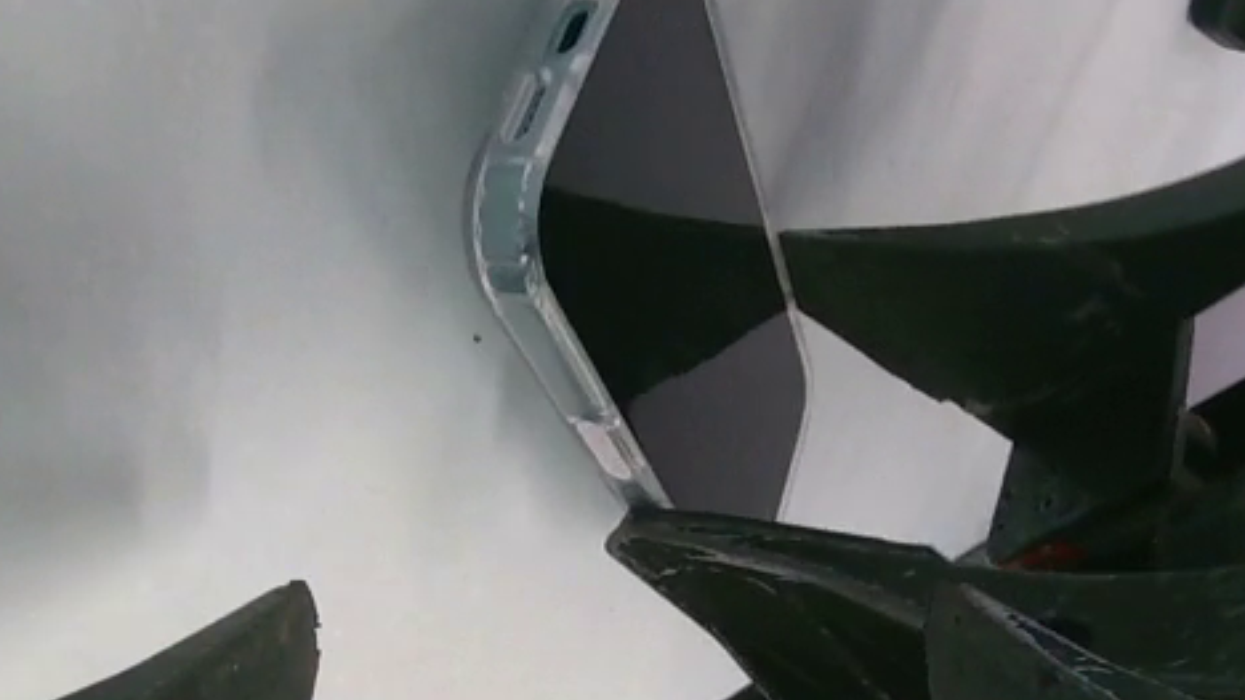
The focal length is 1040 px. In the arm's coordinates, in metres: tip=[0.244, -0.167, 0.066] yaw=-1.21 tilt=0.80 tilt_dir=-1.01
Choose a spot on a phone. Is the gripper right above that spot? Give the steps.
Phone: at (629, 267)
Spot straight below the gripper: (377, 431)
Offset right in the image ≈ 0.038 m
Offset up in the image ≈ 0.026 m
Image right, in the arm's axes = (cos(yaw), sin(yaw)) = (cos(-1.21), sin(-1.21)) = (0.353, -0.936)
Image up, in the arm's axes = (-sin(yaw), cos(yaw)) = (0.936, 0.353)
Move = offset right × image right + offset up × image up = 0.038 × (0.353, -0.936) + 0.026 × (0.936, 0.353) = (0.038, -0.026) m
Target = tip + move = (0.244, -0.167) + (0.038, -0.026) = (0.282, -0.193) m
Length of the move = √(0.038² + (-0.026)²) = 0.046 m
Lined up (within 0.02 m)? 0.046 ≥ 0.02, so no
